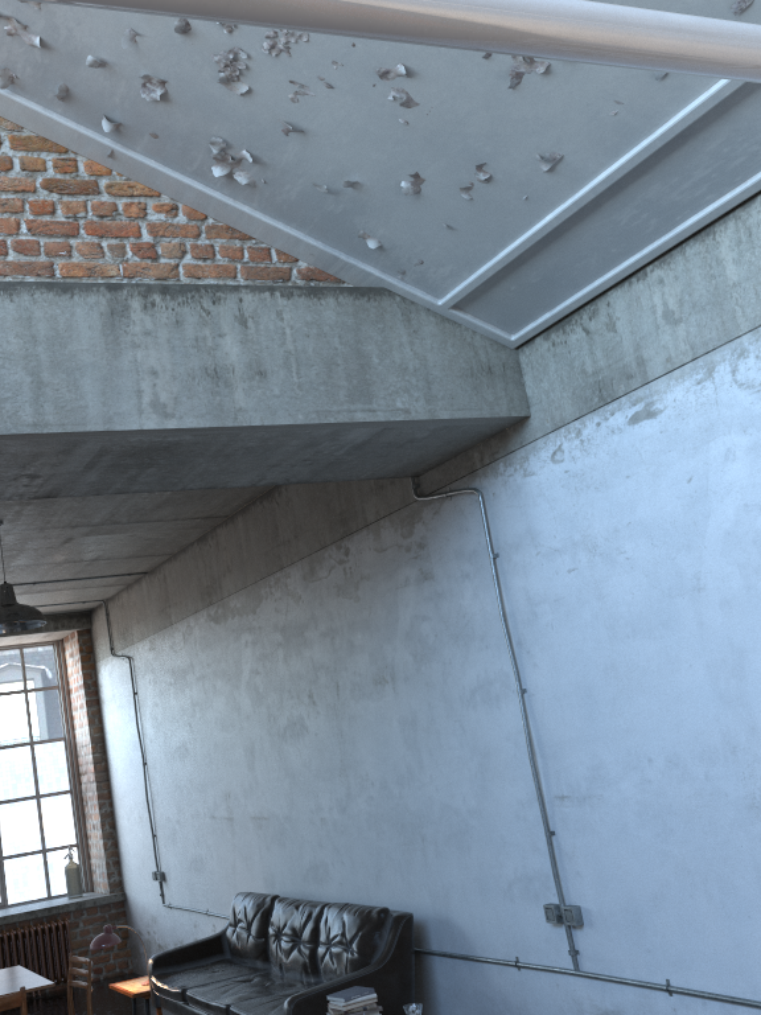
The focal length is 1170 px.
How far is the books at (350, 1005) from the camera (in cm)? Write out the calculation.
Opposite edges: (328, 1005), (378, 1005)
Actual size ≈ 26.3 cm
Size in pixels = 378 - 328 = 50 px
Distance from the camera = focal length · actual size / size in pixels = 1170 · 26.3 / 50 = 615.4 cm
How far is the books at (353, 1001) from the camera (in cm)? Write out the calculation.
Opposite edges: (328, 1004), (377, 997)
Actual size ≈ 26.0 cm
Size in pixels = √((377 - 328)² + (1004 - 997)²) = 49 px
Distance from the camera = focal length · actual size / size in pixels = 1170 · 26.0 / 49 = 620.8 cm
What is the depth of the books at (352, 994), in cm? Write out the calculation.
Opposite edges: (327, 997), (376, 993)
Actual size ≈ 25.9 cm
Size in pixels = √((376 - 327)² + (997 - 993)²) = 49 px
Distance from the camera = focal length · actual size / size in pixels = 1170 · 25.9 / 49 = 618.4 cm
